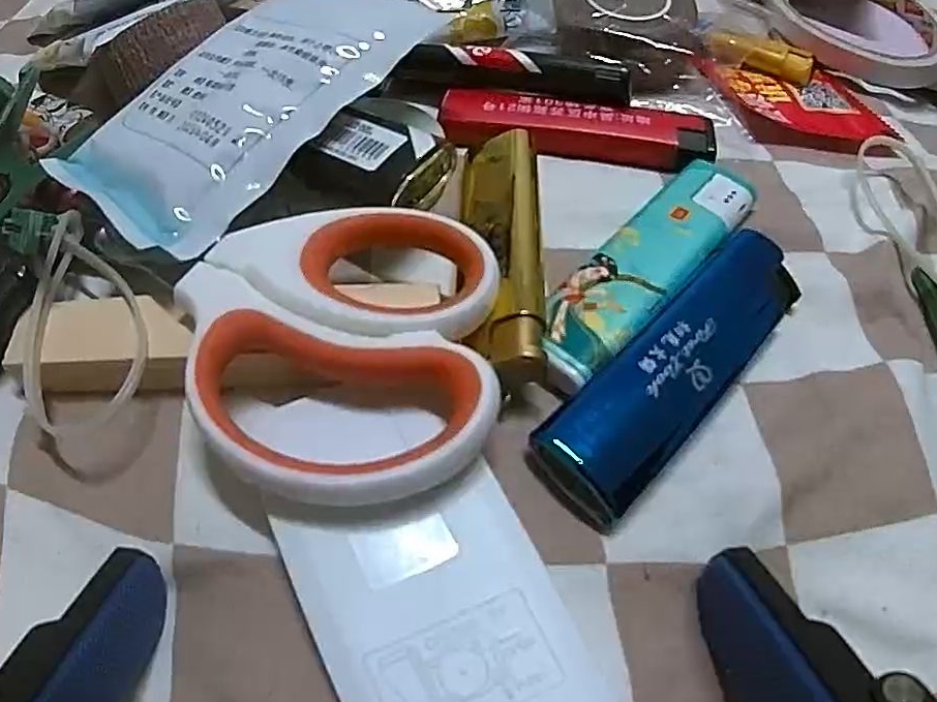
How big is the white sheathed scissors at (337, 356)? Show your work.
Real size: about 5.2 cm
Opposite edges: (188, 358), (478, 355)
Apparent size = sqrt((478 - 188)^2 + (358 - 355)^2) = 290 px
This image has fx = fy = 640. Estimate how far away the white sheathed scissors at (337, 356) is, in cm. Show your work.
Depth = focal length * real size / apparent size = 640 * 5.2 / 290 = 11.5 cm
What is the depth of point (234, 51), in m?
0.15
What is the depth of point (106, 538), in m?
0.10
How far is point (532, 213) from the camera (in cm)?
14.0
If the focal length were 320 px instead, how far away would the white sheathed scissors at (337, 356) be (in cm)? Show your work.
Depth = focal length * real size / apparent size = 320 * 5.2 / 290 = 5.7 cm
